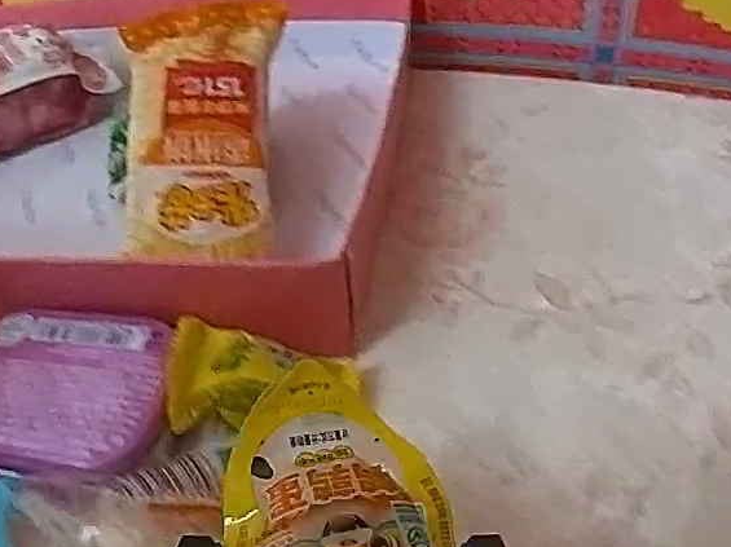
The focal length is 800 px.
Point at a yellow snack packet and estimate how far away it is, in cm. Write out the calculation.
Pixel: (203, 60)
Opposite edges: (130, 131), (265, 131)
Span in the image = 265 - 130 = 135 px
Actual span: about 3.7 cm
Distance = focal length * actual span / span in the image = 800 * 3.7 / 135 = 21.9 cm
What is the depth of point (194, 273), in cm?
18.1
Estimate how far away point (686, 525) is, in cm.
15.9
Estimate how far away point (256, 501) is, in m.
0.112
